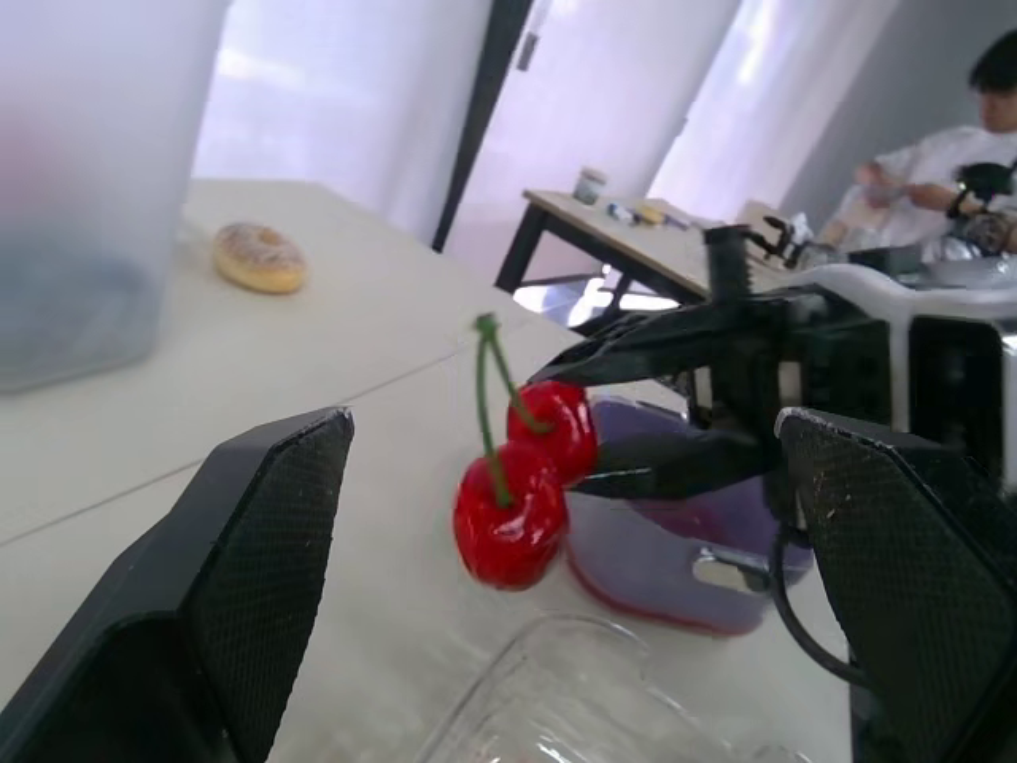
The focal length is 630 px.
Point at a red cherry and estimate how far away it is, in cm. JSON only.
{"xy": [510, 544], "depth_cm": 12.8}
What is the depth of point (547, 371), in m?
0.169
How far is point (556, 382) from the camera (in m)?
0.164
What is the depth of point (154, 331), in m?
0.407
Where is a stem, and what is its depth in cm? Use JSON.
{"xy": [502, 496], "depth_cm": 13.0}
